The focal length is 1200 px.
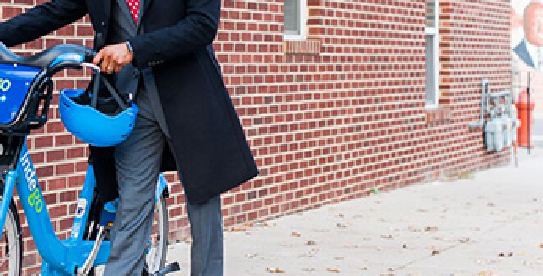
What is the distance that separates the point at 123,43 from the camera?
4.74m

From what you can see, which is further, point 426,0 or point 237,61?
point 426,0

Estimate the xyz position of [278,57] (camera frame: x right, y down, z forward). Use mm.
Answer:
(58, -665, 9883)

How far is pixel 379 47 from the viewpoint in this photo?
474 inches

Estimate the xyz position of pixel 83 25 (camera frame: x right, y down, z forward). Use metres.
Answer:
(-1.17, -0.70, 7.45)

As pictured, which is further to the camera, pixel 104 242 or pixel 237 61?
pixel 237 61

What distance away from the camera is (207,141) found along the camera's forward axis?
16.1ft

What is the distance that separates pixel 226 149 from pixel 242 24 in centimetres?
448

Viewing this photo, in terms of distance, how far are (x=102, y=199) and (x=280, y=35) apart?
508 centimetres

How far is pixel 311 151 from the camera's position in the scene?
10.5m

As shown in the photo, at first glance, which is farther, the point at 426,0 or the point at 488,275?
the point at 426,0

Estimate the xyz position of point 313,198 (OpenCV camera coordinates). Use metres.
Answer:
(0.36, 0.53, 10.53)

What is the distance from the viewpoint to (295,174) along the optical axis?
401 inches

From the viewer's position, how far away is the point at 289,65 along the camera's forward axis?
10.1 m

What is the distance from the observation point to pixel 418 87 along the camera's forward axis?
1309cm

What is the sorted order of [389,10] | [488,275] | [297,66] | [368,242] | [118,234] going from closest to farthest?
[118,234]
[488,275]
[368,242]
[297,66]
[389,10]

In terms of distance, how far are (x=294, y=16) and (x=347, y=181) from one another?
167 centimetres

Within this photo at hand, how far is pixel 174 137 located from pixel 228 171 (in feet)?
0.88

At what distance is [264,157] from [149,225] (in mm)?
4630

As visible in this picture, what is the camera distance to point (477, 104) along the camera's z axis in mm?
14989

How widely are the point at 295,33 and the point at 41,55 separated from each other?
6286 mm

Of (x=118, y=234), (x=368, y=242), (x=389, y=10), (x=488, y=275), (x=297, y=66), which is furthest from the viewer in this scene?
(x=389, y=10)

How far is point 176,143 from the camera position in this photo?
4886 mm
